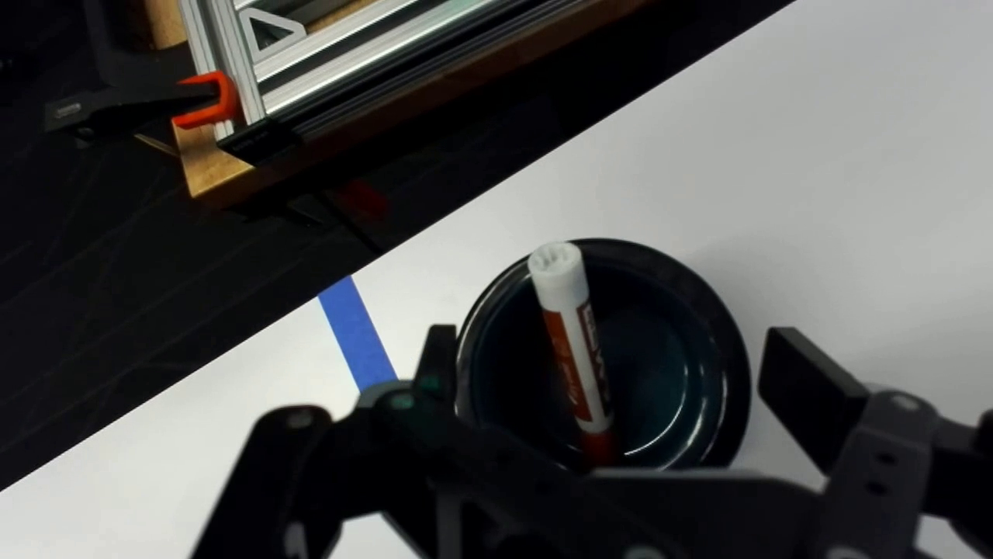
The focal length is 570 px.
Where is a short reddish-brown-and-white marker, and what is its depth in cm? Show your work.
Position in the image: (574, 350)
Edges: (555, 359), (598, 349)
Size in the image = √((598 - 555)² + (359 - 349)²) = 44 px
True size ≈ 1.6 cm
Distance = focal length · true size / size in the image = 570 · 1.6 / 44 = 20.7 cm
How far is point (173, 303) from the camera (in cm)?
129.1
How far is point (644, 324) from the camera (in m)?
0.262
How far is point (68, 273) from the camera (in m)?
1.383
